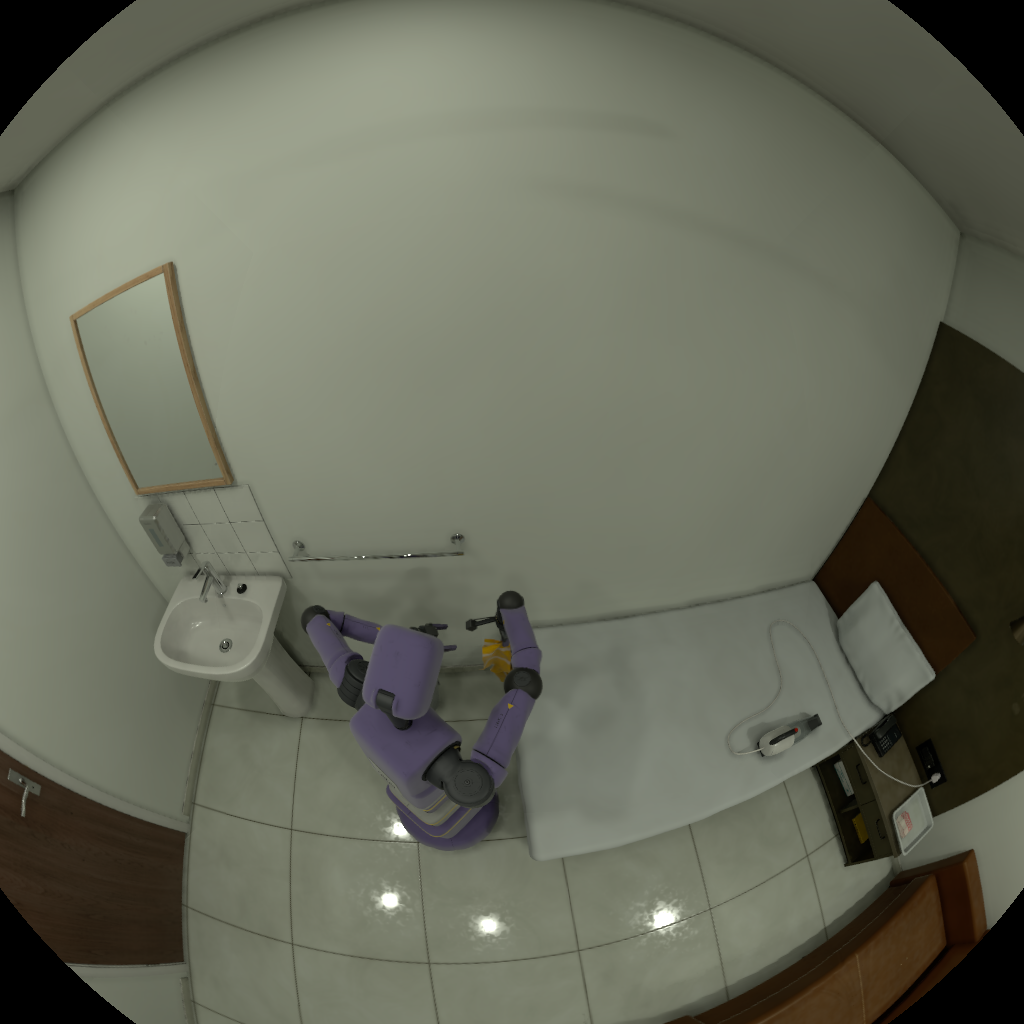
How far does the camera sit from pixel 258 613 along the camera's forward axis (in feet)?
3.926

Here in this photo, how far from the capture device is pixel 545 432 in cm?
104.5

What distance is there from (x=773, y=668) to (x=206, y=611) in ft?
8.243

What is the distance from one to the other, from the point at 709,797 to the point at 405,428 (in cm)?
163.1

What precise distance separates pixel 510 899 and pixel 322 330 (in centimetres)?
209.7

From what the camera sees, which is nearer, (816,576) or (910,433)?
(910,433)

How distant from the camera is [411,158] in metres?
0.546

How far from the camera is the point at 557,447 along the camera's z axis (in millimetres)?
1081

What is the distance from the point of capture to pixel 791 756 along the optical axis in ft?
3.490

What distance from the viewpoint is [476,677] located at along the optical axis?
186.1cm

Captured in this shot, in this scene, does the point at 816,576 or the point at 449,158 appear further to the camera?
the point at 816,576

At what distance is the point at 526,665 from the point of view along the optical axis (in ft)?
2.484

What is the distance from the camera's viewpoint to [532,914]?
943 millimetres

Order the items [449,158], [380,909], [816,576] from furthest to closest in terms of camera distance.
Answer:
[816,576] > [380,909] > [449,158]

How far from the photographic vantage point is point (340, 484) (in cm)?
106.8

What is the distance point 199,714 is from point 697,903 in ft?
8.654

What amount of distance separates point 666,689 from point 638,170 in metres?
1.740

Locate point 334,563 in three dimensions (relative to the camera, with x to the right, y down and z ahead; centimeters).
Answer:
(-64.3, 18.6, 127.7)

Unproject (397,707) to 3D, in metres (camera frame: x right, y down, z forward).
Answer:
(-0.179, 0.306, 0.528)

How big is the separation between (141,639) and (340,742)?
3.596ft

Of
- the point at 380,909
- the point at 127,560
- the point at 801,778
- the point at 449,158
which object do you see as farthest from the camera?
the point at 801,778

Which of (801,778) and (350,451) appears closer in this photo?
(350,451)

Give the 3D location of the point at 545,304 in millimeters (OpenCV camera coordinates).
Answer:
(79, -491, 813)
